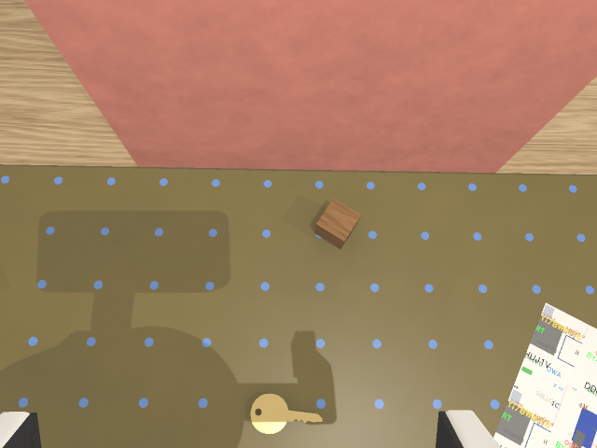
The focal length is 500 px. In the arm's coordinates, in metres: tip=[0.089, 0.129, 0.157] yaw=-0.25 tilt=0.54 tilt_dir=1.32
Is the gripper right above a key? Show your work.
Key: pixel (276, 414)
Where the gripper would land: (265, 402)
Error right in the picture ~ 0.007 m
Error up in the picture ~ -0.007 m
Picture right, in the arm's axes = (cos(yaw), sin(yaw)) = (cos(-0.25), sin(-0.25)) = (0.969, -0.247)
Picture up, in the arm's axes = (-sin(yaw), cos(yaw)) = (0.247, 0.969)
Move = error right * picture right + error up * picture up = 0.007 * (0.969, -0.247) + (-0.007) * (0.247, 0.969) = (0.005, -0.009) m
New position = tip + move = (0.089, 0.129) + (0.005, -0.009) = (0.094, 0.120) m
Length of the move = sqrt(0.005**2 + (-0.009)**2) = 0.010 m
Lined up (within 0.02 m)? 0.010 < 0.02, so yes
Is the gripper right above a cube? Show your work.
Cube: pixel (337, 223)
Where the gripper would land: (265, 402)
Error right in the picture ~ 0.044 m
Error up in the picture ~ 0.106 m
Picture right, in the arm's axes = (cos(yaw), sin(yaw)) = (cos(-0.25), sin(-0.25)) = (0.969, -0.247)
Picture up, in the arm's axes = (-sin(yaw), cos(yaw)) = (0.247, 0.969)
Move = error right * picture right + error up * picture up = 0.044 * (0.969, -0.247) + 0.106 * (0.247, 0.969) = (0.069, 0.092) m
New position = tip + move = (0.089, 0.129) + (0.069, 0.092) = (0.158, 0.221) m
Length of the move = sqrt(0.069**2 + 0.092**2) = 0.115 m
Lined up (within 0.02 m)? 0.115 >= 0.02, so no
